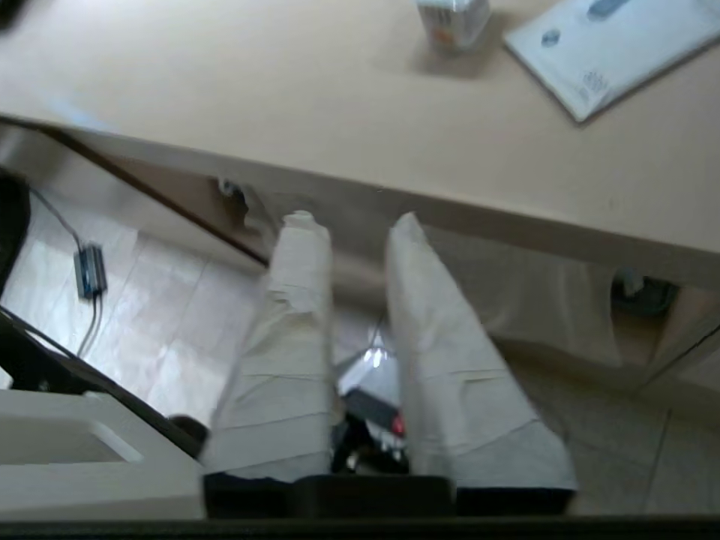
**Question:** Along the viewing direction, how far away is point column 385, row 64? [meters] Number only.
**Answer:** 0.44

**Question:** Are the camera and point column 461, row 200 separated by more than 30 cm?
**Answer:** Yes

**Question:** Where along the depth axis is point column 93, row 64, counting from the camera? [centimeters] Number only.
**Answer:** 66

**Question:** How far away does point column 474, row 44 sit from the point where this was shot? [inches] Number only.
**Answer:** 16

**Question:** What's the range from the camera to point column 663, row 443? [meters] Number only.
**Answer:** 0.96

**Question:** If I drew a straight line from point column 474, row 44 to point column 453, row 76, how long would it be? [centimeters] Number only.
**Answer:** 3

